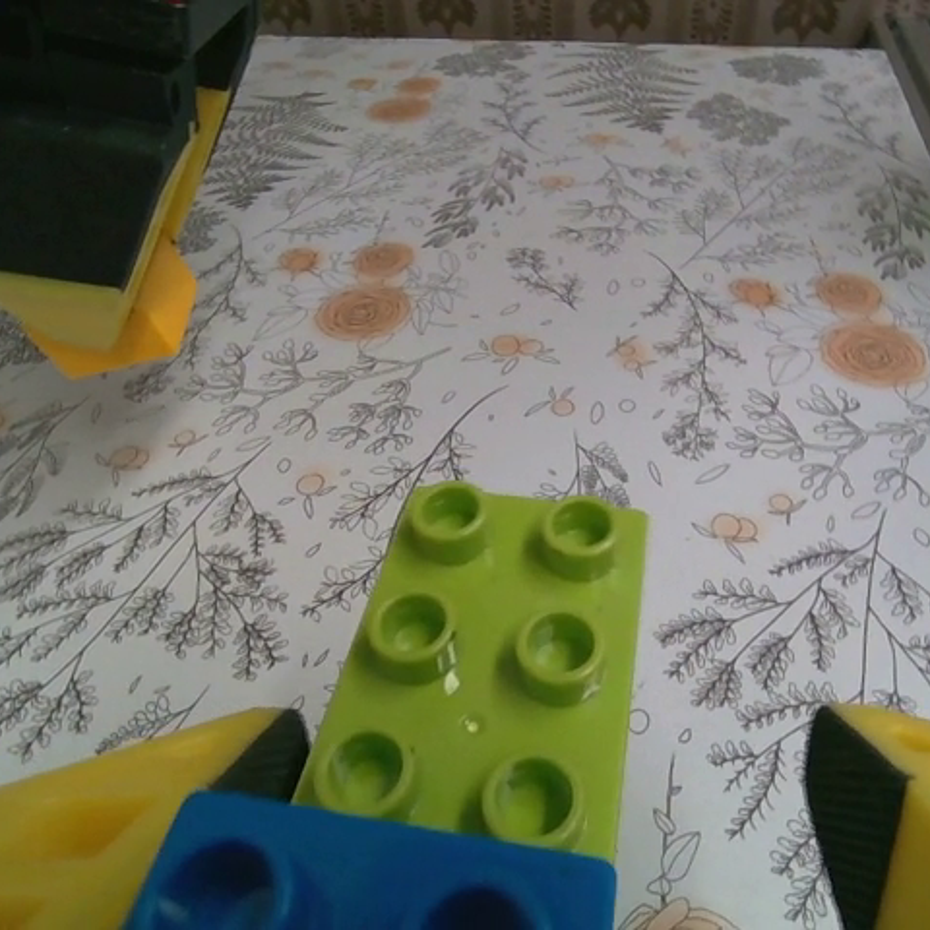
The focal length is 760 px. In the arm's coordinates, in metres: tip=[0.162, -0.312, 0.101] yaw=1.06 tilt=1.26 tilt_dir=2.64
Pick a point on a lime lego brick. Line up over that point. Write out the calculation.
Lime lego brick: pixel (479, 669)
Going straight down, the gripper lands at: (557, 742)
Error right in the image ≈ -0.008 m
Error up in the image ≈ 0.001 m
Image right, in the arm's axes = (cos(yaw), sin(yaw)) = (cos(1.06), sin(1.06)) = (0.489, 0.872)
Image up, in the arm's axes = (-sin(yaw), cos(yaw)) = (-0.872, 0.489)
Move = error right · image right + error up · image up = -0.008 · (0.489, 0.872) + 0.001 · (-0.872, 0.489) = (-0.005, -0.006) m
Target = tip + move = (0.162, -0.312) + (-0.005, -0.006) = (0.157, -0.318) m
Length of the move = √((-0.005)² + (-0.006)²) = 0.008 m
Lined up before the move (within 0.02 m)? 0.008 < 0.02, so yes
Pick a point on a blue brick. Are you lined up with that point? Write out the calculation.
Blue brick: pixel (372, 874)
Going straight down, the gripper lands at: (557, 742)
Error right in the image ≈ -0.013 m
Error up in the image ≈ -0.023 m
Image right, in the arm's axes = (cos(yaw), sin(yaw)) = (cos(1.06), sin(1.06)) = (0.489, 0.872)
Image up, in the arm's axes = (-sin(yaw), cos(yaw)) = (-0.872, 0.489)
Move = error right · image right + error up · image up = -0.013 · (0.489, 0.872) + (-0.023) · (-0.872, 0.489) = (0.014, -0.023) m
Target = tip + move = (0.162, -0.312) + (0.014, -0.023) = (0.176, -0.335) m
Length of the move = √(0.014² + (-0.023)²) = 0.027 m
Lined up (within 0.02 m)? 0.027 ≥ 0.02, so no
